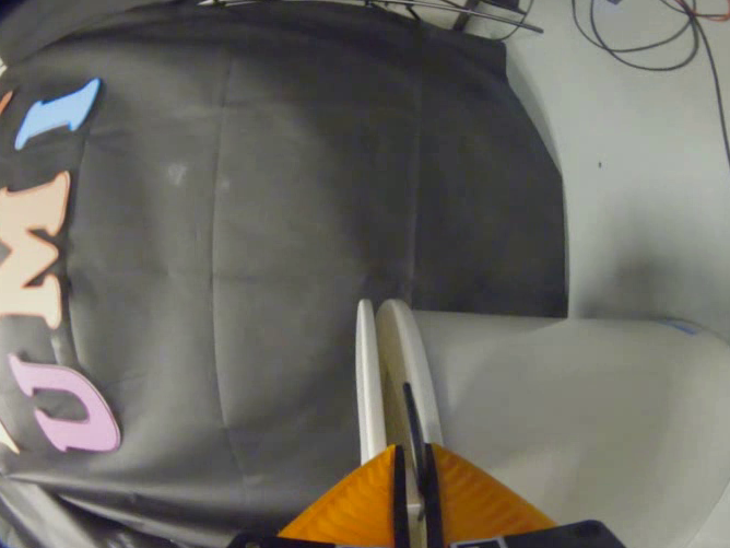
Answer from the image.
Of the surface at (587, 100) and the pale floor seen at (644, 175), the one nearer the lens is the pale floor seen at (644, 175).
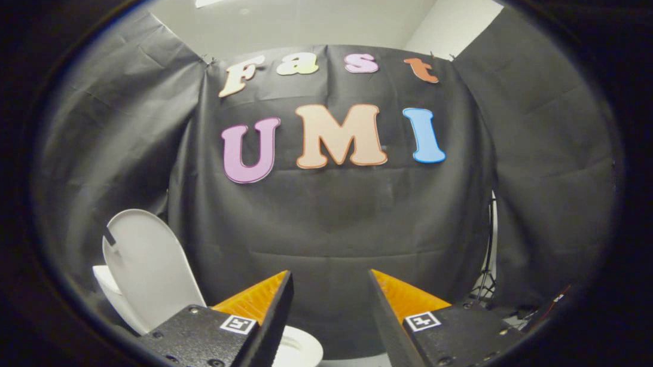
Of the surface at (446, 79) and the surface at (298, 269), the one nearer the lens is the surface at (298, 269).
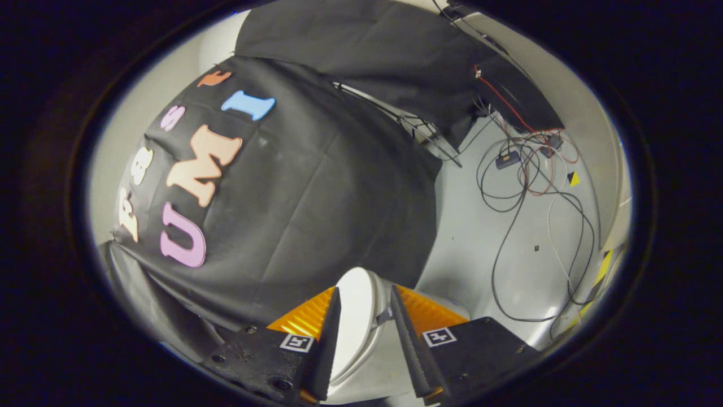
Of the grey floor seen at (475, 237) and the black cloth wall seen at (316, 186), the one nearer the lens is the grey floor.
